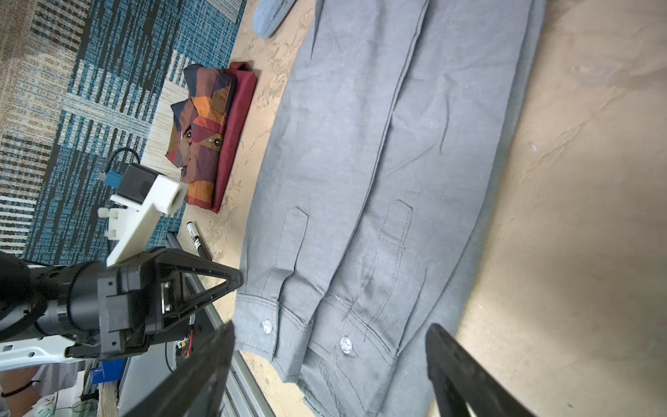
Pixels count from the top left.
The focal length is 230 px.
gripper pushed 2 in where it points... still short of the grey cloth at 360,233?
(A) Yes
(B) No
(A)
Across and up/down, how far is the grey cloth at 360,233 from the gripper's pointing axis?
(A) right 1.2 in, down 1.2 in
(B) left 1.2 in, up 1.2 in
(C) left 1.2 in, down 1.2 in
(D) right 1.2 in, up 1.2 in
(A)
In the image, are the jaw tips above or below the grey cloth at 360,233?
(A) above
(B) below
(B)
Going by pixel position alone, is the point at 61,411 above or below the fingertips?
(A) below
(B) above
(A)
